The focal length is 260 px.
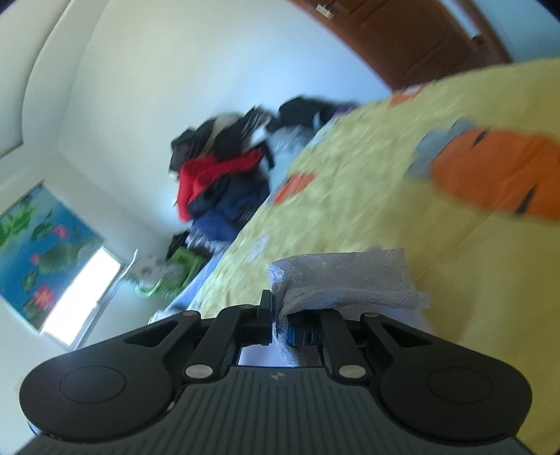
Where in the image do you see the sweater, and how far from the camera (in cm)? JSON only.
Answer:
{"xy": [346, 280], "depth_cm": 11.3}

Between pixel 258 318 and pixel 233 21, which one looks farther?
pixel 233 21

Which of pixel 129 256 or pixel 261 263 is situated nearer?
pixel 261 263

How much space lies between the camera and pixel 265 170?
156.5cm

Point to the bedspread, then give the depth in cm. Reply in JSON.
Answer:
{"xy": [368, 174], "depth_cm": 26.4}

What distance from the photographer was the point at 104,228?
234.1 centimetres

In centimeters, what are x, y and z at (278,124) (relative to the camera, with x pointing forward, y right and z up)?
(169.1, 1.3, 75.6)

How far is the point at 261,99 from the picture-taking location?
1.725 m

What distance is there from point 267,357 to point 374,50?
6.295ft

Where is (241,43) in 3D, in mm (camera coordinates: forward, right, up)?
(1479, -244, 1347)

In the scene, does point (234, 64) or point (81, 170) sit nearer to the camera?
point (234, 64)

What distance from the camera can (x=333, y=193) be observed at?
1.034 feet

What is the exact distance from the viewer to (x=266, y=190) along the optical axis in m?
1.531

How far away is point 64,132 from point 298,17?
274.0 centimetres

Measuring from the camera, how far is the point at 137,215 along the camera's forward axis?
8.806 feet

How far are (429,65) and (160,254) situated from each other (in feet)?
9.884

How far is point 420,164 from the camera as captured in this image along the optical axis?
0.190m

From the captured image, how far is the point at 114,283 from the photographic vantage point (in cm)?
211.2

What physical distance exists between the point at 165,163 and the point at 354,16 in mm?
1992
